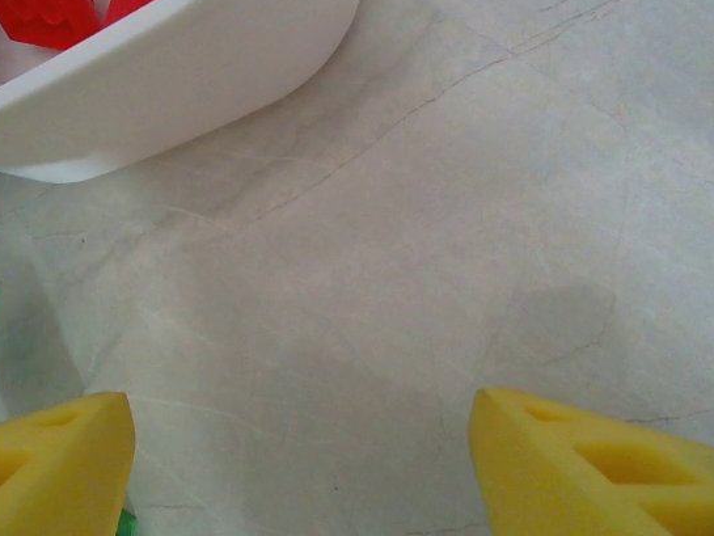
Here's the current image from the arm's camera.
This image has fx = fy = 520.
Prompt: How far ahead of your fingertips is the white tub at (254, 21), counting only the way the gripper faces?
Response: Approx. 0.054 meters.

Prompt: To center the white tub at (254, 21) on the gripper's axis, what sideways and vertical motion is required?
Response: 0.010 meters to the left, then 0.062 meters up.

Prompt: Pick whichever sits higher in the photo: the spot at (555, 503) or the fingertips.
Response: The fingertips.

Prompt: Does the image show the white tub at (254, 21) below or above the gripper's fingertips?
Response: Above.

